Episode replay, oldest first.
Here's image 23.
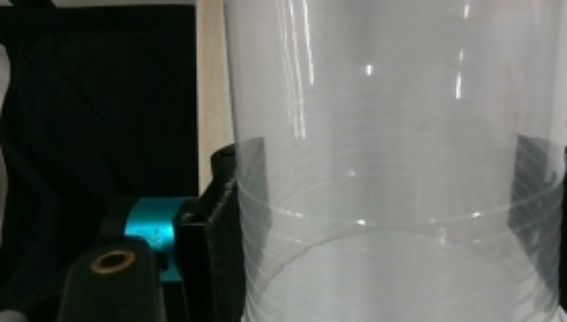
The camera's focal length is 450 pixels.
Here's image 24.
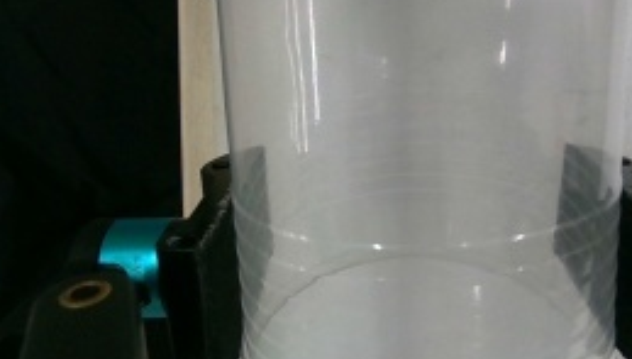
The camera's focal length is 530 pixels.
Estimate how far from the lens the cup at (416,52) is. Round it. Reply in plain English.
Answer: Looks like 6 cm.
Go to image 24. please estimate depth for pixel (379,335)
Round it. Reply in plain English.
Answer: About 6 cm.
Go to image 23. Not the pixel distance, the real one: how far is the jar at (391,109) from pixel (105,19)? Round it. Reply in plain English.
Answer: It's about 48 cm.
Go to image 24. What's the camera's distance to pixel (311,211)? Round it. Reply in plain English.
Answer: 6 cm from the camera.
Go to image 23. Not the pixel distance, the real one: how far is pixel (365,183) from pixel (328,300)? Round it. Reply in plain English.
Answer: ~2 cm
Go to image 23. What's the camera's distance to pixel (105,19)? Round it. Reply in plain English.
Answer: 48 cm.
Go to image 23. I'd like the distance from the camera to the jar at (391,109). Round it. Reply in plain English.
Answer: Depth: 6 cm.
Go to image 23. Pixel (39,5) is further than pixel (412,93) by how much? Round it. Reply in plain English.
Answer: About 50 cm further away.
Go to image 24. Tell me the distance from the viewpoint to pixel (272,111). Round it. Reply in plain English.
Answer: Around 6 cm.
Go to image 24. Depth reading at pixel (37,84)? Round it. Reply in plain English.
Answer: 36 cm or so.
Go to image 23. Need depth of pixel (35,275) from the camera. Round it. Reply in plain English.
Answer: 35 cm or so.
